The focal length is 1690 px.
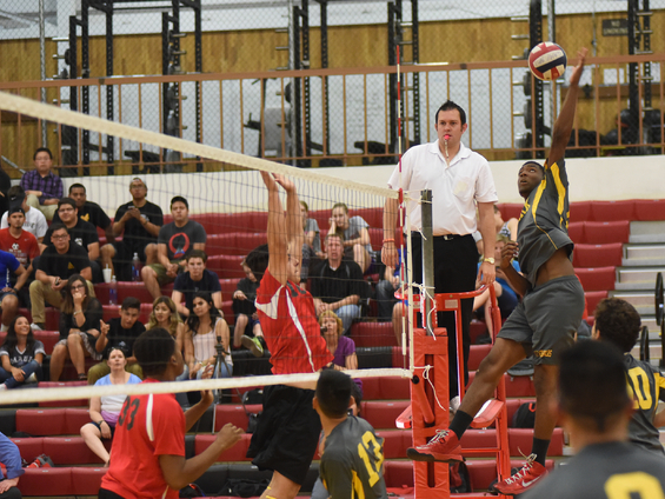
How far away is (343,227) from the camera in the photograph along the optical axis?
20.2 m

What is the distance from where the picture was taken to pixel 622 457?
13.7 feet

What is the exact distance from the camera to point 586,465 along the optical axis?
13.7 ft

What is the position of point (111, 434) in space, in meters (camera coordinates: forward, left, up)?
(16.50, 2.16, -1.81)

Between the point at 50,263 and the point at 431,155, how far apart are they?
8548 millimetres

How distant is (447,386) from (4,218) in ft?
40.2

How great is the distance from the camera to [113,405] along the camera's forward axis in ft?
54.3

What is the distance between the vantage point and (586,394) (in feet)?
14.6

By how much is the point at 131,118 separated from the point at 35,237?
435 inches

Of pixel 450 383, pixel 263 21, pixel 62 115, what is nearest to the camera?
pixel 62 115

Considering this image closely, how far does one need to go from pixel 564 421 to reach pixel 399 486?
10.4m

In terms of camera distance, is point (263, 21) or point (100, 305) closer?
point (100, 305)

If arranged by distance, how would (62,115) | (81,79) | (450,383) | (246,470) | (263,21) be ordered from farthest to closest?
1. (263,21)
2. (81,79)
3. (246,470)
4. (450,383)
5. (62,115)

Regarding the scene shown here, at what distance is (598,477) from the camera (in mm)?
4096

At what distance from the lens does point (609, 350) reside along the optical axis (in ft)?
15.0

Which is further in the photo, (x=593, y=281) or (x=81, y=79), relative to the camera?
(x=81, y=79)

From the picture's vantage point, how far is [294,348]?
10.4 m

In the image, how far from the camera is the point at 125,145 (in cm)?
3158

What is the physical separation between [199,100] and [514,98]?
23.2 feet

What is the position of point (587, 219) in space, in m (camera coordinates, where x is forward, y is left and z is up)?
(22.35, -3.38, 0.40)

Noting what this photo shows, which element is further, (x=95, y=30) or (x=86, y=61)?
(x=95, y=30)

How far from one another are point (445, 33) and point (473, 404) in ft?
76.6

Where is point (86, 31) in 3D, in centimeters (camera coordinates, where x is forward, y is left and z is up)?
(2786, 405, 359)
